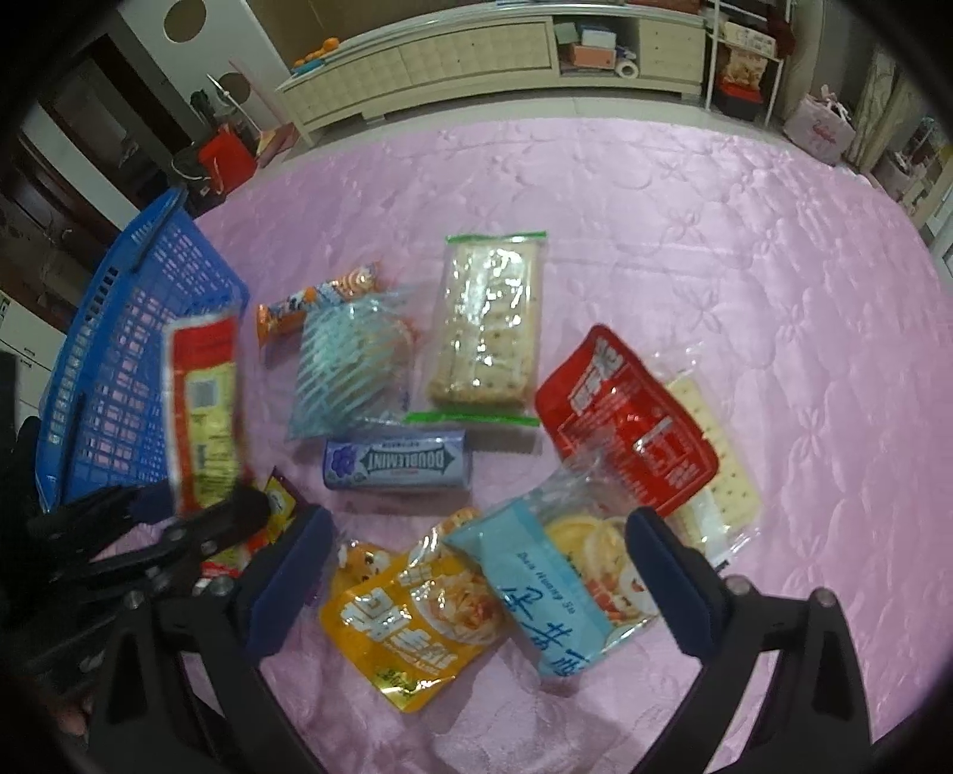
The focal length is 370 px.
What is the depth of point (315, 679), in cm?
17.5
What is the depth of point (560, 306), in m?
0.22
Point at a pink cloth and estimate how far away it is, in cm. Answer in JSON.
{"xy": [715, 239], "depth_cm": 21.6}
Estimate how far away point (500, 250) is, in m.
0.23
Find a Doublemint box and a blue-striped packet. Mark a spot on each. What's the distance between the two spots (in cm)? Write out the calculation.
Doublemint box: at (396, 462), depth ~ 18.6 cm
Blue-striped packet: at (352, 364), depth ~ 19.3 cm
Difference across the image ~ 5.9 cm
Depth difference = 19.3 - 18.6 = 0.7 cm
Straight-line distance = sqrt(difference across the image**2 + depth difference**2) = sqrt(5.9**2 + 0.7**2) = 5.9 cm
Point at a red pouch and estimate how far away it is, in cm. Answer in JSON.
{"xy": [626, 423], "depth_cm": 15.8}
